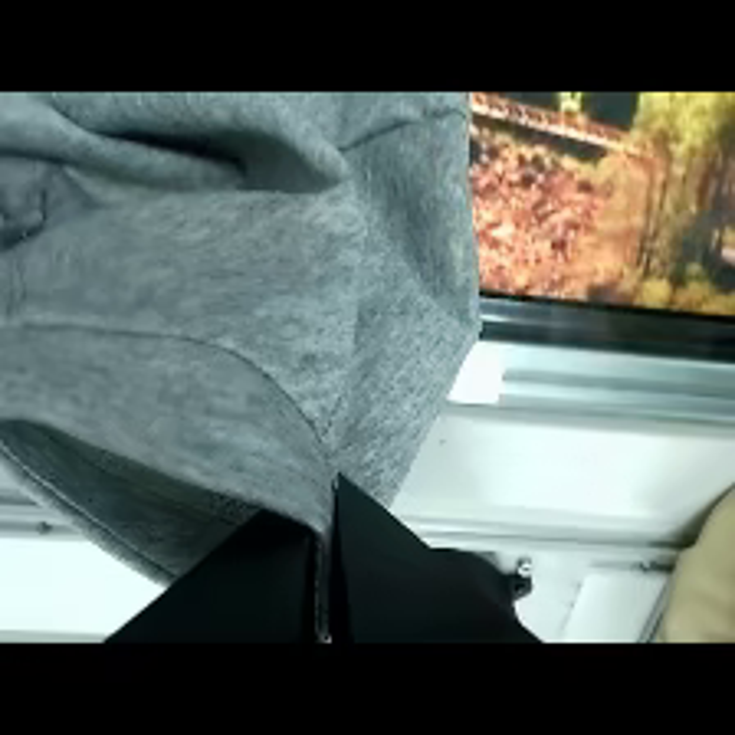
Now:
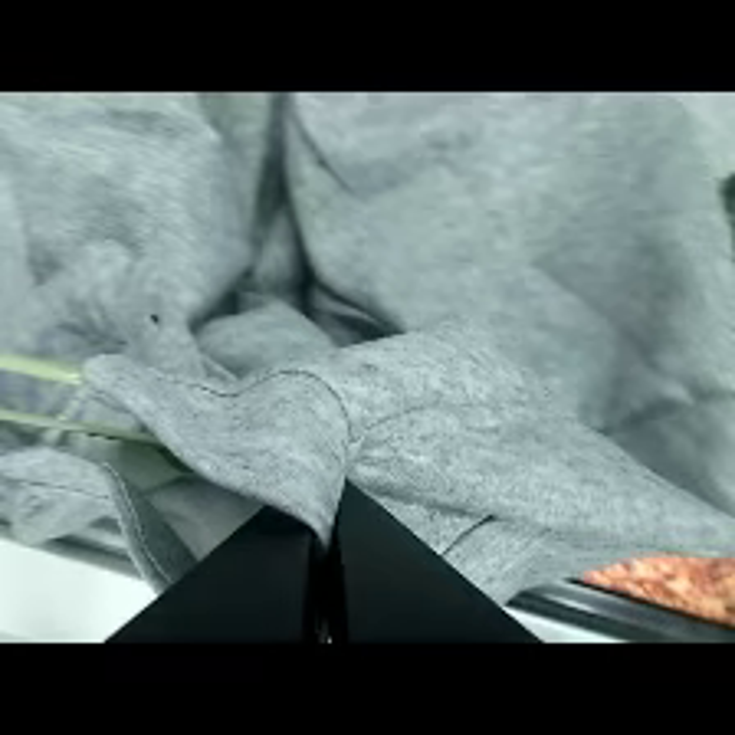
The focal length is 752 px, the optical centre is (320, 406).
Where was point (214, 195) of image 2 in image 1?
out of view
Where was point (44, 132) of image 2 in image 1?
out of view
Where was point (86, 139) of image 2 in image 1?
out of view
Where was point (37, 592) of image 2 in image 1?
out of view
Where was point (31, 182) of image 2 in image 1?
out of view
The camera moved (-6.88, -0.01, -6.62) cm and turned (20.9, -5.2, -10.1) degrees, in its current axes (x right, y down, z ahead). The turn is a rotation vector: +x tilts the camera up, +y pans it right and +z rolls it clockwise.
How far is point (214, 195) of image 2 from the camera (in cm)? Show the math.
Match in image 1: out of view, so can't triangulate
Estimated depth ≈ 36.0 cm
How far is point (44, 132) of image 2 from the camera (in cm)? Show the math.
Match in image 1: out of view, so can't triangulate
Estimated depth ≈ 37.3 cm
